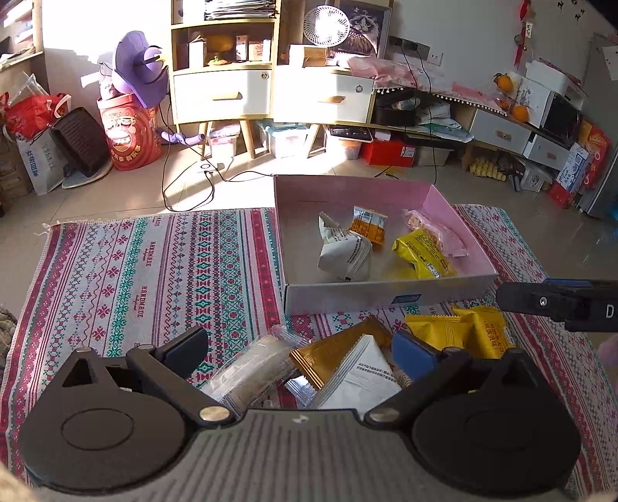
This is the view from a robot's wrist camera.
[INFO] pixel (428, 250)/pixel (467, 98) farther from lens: pixel (467, 98)
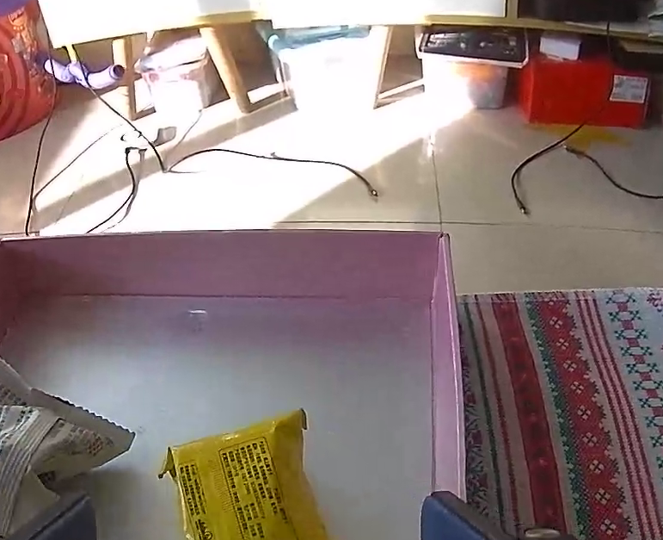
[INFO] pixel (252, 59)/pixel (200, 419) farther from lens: pixel (252, 59)
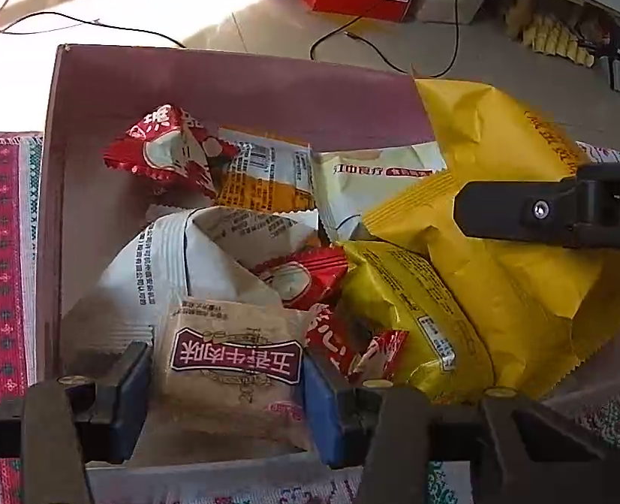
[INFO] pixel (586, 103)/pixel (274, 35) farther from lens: pixel (586, 103)
